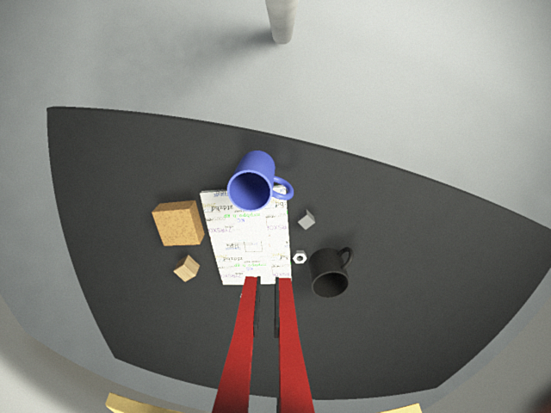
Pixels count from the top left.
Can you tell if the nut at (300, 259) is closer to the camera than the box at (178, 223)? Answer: No.
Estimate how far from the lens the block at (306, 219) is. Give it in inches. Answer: Approximately 18.7 inches.
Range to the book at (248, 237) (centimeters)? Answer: Approximately 51.4 centimeters.
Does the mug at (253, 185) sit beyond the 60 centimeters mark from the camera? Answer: No.
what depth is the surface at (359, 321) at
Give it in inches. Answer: Approximately 25.8 inches.
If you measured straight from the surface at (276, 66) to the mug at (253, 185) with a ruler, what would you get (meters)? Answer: Approximately 0.847 meters.
